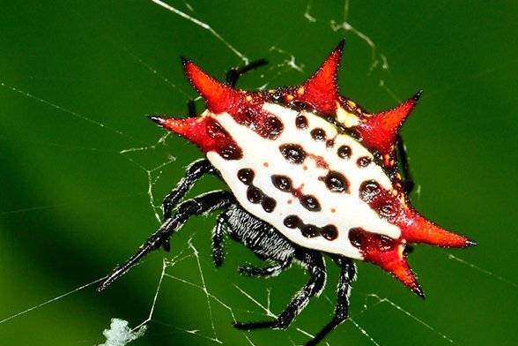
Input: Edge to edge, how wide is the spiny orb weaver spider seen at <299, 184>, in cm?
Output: 1.2
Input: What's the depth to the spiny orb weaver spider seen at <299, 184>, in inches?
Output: 1.5
